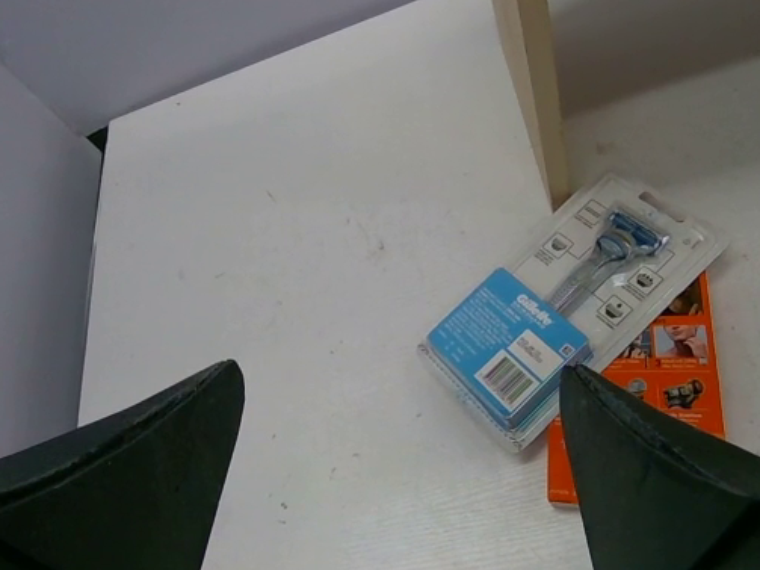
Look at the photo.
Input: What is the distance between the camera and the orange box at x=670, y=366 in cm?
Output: 35.4 cm
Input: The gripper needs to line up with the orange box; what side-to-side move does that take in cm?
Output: right: 15.1 cm
